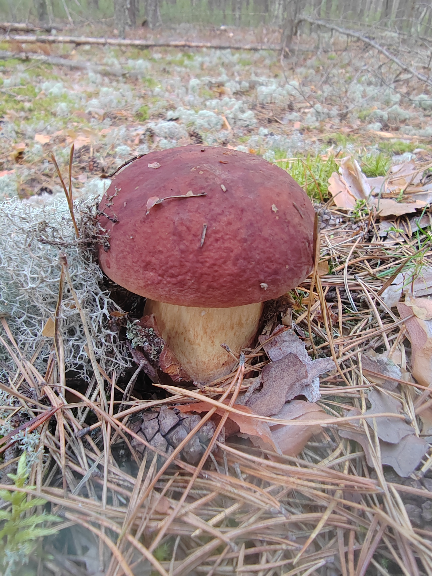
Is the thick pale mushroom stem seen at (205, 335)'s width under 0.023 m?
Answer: no
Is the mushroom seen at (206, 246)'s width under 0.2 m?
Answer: yes
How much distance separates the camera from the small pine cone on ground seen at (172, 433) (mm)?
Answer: It's about 183 mm away.
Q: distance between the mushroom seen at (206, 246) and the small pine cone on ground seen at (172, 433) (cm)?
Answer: approx 8 cm
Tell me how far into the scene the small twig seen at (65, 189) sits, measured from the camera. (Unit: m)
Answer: Approximately 0.19 m.
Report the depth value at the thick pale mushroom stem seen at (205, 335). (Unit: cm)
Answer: Approximately 22 cm.
